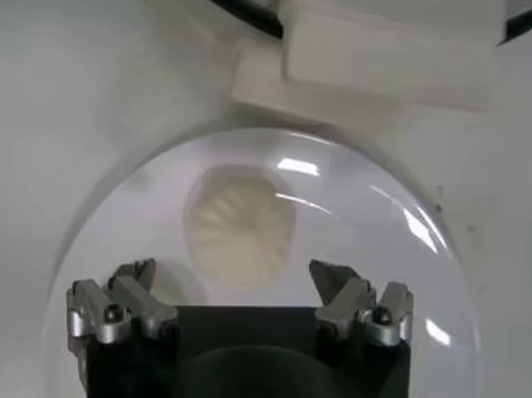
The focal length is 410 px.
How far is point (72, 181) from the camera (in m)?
0.325
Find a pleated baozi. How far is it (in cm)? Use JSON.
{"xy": [241, 228], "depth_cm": 32.2}
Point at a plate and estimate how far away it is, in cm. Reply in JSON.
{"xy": [376, 252], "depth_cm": 32.2}
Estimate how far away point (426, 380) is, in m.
0.309
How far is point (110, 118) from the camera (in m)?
0.336
